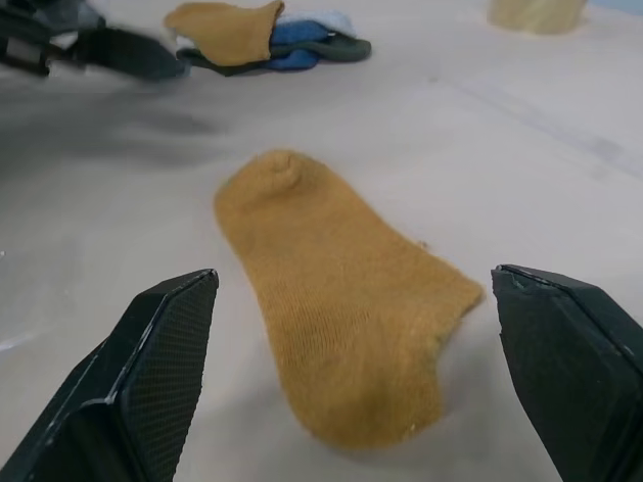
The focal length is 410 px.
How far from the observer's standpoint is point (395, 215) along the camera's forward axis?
0.219 m

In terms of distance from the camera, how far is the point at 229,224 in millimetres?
204

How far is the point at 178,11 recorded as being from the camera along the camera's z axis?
41.3 centimetres

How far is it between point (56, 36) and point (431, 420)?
261 mm

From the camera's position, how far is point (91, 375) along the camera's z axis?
61 mm

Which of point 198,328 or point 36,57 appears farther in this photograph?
point 36,57

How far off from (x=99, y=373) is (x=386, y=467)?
9.7cm

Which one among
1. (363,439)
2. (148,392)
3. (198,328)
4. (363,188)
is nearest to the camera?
(148,392)

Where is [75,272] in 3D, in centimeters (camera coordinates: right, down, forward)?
(-11.7, 1.5, 18.8)

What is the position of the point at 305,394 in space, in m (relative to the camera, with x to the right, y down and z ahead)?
(-0.006, 0.053, 0.138)

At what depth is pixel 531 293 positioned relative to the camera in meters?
0.082

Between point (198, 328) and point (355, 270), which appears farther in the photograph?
point (355, 270)

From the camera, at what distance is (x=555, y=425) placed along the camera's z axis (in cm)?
7.3

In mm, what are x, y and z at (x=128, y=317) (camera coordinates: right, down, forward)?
(-35, 14, 71)

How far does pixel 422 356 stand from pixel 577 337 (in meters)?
0.077

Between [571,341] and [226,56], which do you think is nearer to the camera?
[571,341]

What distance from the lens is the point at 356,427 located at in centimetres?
12.9

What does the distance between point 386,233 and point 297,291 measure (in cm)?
5.7

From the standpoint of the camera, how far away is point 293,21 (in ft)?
1.208

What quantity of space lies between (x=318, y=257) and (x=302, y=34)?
0.867 ft

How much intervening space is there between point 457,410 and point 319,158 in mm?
171

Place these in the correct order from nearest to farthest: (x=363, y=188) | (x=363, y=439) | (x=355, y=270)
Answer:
(x=363, y=439), (x=355, y=270), (x=363, y=188)

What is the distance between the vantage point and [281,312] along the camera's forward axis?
163mm
